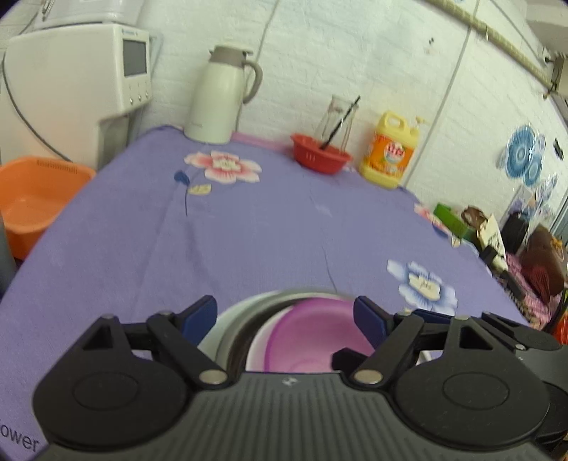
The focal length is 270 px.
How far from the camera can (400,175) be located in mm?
794

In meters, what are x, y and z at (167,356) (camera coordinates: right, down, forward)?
(-0.039, 0.038, 0.070)

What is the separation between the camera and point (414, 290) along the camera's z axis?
363 millimetres

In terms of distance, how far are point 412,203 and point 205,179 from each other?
638mm

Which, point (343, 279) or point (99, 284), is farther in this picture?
point (343, 279)

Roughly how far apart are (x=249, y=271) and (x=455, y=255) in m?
0.500

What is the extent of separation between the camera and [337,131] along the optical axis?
659 millimetres

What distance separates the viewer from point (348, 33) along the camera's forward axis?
607 mm

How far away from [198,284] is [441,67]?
0.998 metres

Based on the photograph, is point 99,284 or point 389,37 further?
point 389,37

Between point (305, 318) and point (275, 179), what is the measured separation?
0.413 metres

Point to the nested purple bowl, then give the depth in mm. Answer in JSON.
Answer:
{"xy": [316, 337], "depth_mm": 165}

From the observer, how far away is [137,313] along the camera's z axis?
19.0 centimetres

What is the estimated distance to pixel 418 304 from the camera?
336mm

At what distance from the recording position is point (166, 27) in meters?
0.502

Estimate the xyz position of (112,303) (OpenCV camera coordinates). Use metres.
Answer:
(-0.157, 0.059, 0.186)

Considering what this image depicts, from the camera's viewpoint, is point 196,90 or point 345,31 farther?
point 345,31

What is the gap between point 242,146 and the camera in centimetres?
66.2
